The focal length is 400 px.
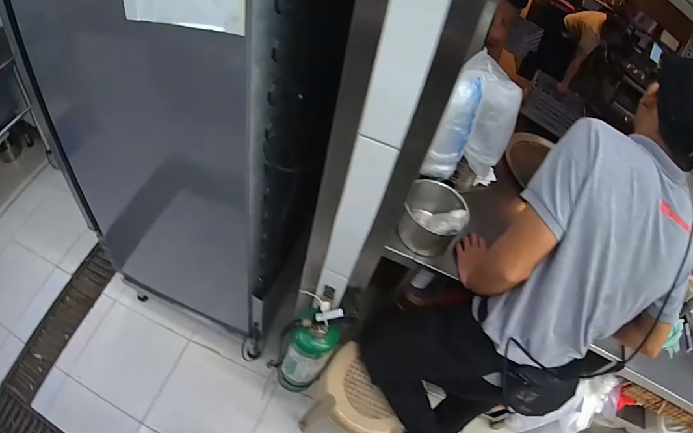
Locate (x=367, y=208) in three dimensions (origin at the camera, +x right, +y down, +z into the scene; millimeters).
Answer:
(38, -14, 732)

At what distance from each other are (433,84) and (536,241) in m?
0.299

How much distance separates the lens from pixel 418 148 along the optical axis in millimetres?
615

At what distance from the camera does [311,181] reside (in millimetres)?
812

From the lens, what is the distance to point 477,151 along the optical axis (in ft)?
3.127

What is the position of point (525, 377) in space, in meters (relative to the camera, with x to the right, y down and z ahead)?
(0.365, 0.294, 0.684)

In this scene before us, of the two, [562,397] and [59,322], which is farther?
[59,322]

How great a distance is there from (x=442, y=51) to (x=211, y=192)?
5.239ft

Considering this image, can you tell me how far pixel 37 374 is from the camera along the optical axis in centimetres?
124.5

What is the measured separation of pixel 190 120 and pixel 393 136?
4.242 ft

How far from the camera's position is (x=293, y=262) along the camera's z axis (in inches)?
41.40

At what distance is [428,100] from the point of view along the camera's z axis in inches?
21.53

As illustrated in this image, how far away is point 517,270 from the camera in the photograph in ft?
2.134

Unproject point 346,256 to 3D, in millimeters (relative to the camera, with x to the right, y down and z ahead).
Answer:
(-1, 85, 863)

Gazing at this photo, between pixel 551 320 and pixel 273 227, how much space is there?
61.6 centimetres

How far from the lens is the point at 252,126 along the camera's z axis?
0.645 metres

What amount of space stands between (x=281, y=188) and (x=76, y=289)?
4.508 feet

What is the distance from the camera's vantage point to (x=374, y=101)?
0.574 m

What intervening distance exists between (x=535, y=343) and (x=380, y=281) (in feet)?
2.322
